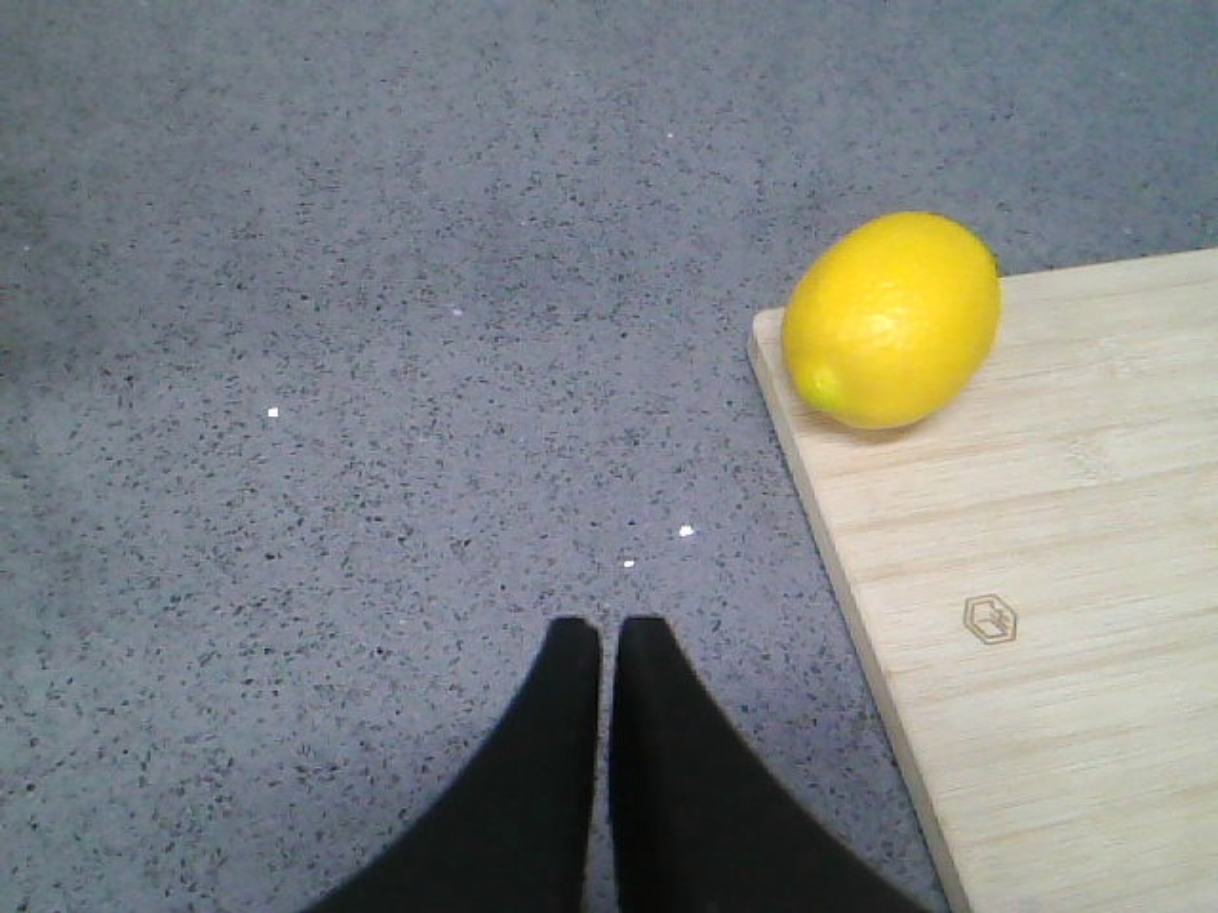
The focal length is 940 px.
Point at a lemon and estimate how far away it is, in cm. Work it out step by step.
Position in the image: (889, 322)
Edge pixels: (824, 410), (962, 226)
Span in the image = sqrt((962 - 824)^2 + (410 - 226)^2) = 230 px
True span: about 7.8 cm
Distance = focal length * true span / span in the image = 940 * 7.8 / 230 = 31.9 cm
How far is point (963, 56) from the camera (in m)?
0.50
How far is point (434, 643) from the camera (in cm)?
31.1
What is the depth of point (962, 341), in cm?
30.2
